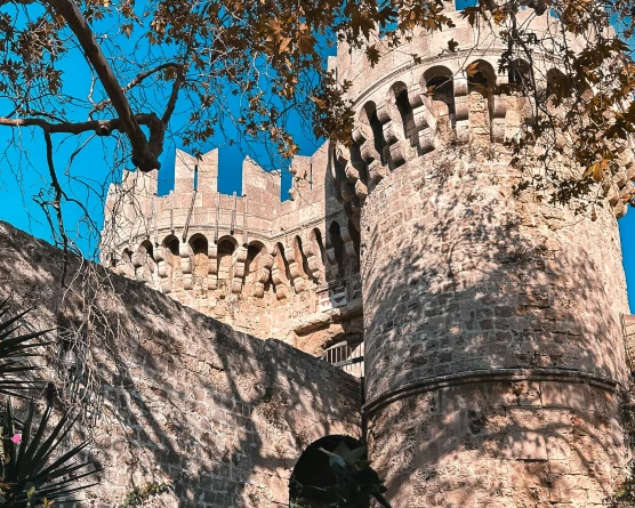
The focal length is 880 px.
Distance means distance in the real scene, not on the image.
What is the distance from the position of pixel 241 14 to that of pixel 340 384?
521cm

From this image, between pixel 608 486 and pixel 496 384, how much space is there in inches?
59.7

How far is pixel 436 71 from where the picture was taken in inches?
432

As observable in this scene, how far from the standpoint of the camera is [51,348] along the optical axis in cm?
731

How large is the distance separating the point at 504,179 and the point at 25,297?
18.2 ft

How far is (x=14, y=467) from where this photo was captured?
4.80 meters

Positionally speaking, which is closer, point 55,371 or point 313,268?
point 55,371

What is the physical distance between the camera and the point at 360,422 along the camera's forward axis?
1070cm

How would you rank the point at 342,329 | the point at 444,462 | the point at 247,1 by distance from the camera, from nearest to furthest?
the point at 247,1 < the point at 444,462 < the point at 342,329

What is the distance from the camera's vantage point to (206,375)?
892 centimetres

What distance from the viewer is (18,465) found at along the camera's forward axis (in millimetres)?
4817

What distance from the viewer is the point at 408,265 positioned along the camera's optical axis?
10.3 metres

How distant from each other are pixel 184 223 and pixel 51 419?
31.1 ft

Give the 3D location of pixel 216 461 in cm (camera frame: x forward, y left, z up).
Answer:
(865, 99, -205)

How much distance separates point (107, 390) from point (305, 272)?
8277mm

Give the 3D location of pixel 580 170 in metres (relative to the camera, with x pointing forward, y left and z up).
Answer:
(10.57, -3.14, 0.99)

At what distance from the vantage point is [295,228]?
1600cm

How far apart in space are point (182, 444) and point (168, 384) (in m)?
0.59

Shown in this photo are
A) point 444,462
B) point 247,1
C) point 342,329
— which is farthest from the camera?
point 342,329

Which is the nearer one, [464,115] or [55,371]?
[55,371]

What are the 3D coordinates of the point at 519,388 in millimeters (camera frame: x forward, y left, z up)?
(9175, -2098, -1403)

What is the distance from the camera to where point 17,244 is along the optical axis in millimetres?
7410

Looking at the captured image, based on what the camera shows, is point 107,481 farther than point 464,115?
No
